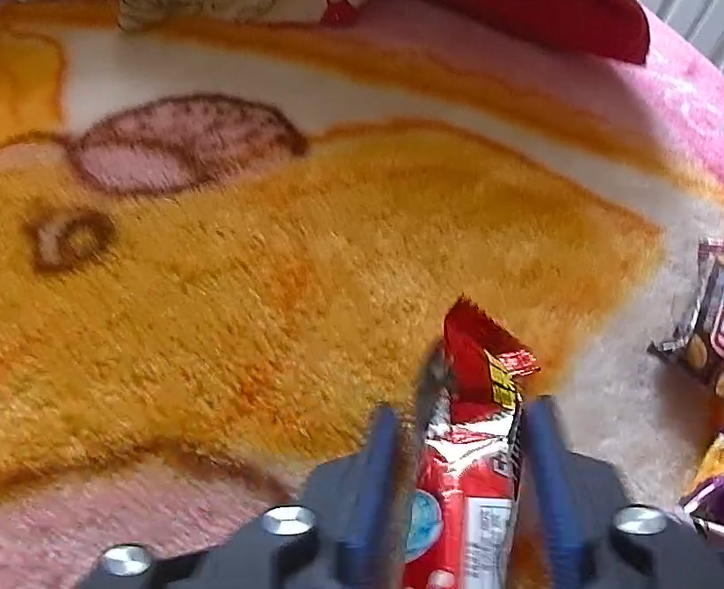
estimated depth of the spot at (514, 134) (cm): 20.3
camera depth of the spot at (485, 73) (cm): 22.6
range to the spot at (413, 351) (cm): 13.9
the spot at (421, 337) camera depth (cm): 14.2
